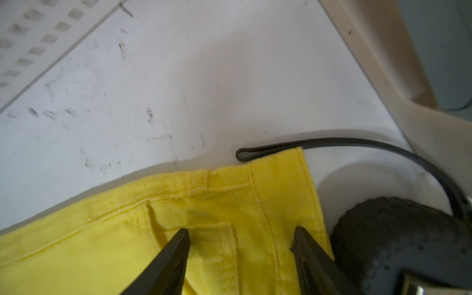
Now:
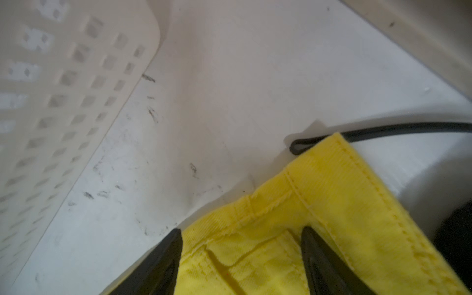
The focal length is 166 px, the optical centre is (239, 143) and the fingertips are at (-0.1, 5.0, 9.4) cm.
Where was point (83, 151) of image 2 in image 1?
[34, 57]
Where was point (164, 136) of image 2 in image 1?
[129, 73]
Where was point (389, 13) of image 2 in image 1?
[349, 21]
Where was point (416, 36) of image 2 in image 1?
[364, 48]
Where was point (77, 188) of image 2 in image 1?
[22, 101]
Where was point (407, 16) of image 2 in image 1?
[360, 27]
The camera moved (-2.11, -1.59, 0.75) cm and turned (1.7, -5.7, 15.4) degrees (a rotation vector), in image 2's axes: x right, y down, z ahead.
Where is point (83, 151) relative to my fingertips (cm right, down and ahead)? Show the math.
In image 1: (34, 57)
Lens distortion: small, but non-square pixels can throw off triangulation
Estimated depth ≈ 10.8 cm
Right of the camera ≈ -10.3 cm
Down from the camera ≈ 0.5 cm
Offset = (right, down, depth) - fingertips = (-10.3, 0.5, 10.8) - (-0.1, 5.0, 9.4) = (-10.2, -4.5, 1.4) cm
If I closed now, would that point be between the fingertips? no
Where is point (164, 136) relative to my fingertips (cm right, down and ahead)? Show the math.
In image 1: (129, 73)
Lens distortion: small, but non-square pixels can throw off triangulation
Estimated depth ≈ 11.2 cm
Right of the camera = (x - centre x) * depth / focal length = (164 - 239) * 11.2 / 166 = -5.1 cm
Down from the camera = (y - centre y) * depth / focal length = (136 - 143) * 11.2 / 166 = -0.5 cm
Offset = (right, down, depth) - fingertips = (-5.1, -0.5, 11.2) - (-0.1, 5.0, 9.4) = (-5.0, -5.5, 1.8) cm
If I closed now, would that point be between the fingertips? no
